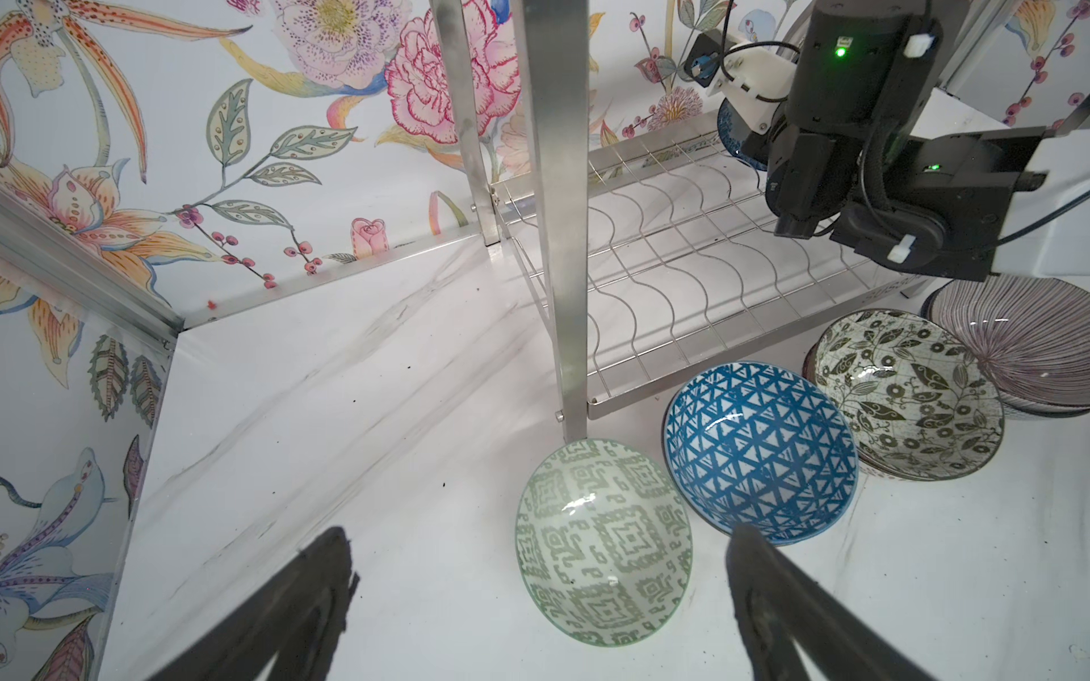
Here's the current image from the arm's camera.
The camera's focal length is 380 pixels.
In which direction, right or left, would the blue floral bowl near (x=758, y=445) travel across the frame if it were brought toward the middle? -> left
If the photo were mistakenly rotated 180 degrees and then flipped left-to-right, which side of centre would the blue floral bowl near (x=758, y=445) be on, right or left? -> right
